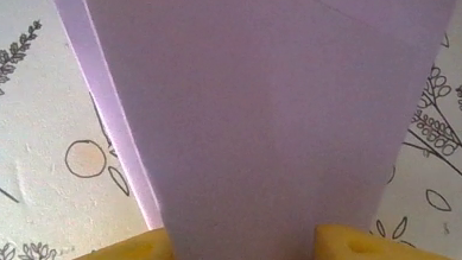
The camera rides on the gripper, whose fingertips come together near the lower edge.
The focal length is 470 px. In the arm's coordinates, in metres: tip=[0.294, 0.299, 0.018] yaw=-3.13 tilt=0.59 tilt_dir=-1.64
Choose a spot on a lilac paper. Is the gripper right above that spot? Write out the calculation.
Lilac paper: pixel (266, 19)
Going straight down, the gripper lands at: (250, 248)
Gap right in the picture: about 0.004 m
Gap up in the picture: about 0.045 m
Picture right, in the arm's axes = (cos(yaw), sin(yaw)) = (cos(-3.13), sin(-3.13)) = (-1.000, -0.012)
Picture up, in the arm's axes = (-sin(yaw), cos(yaw)) = (0.012, -1.000)
Move = gap right * picture right + gap up * picture up = 0.004 * (-1.000, -0.012) + 0.045 * (0.012, -1.000) = (-0.003, -0.045) m
Goal = tip + move = (0.294, 0.299) + (-0.003, -0.045) = (0.291, 0.254) m
Length of the move = sqrt((-0.003)^2 + (-0.045)^2) = 0.045 m
Lined up (within 0.02 m)? 0.045 >= 0.02, so no
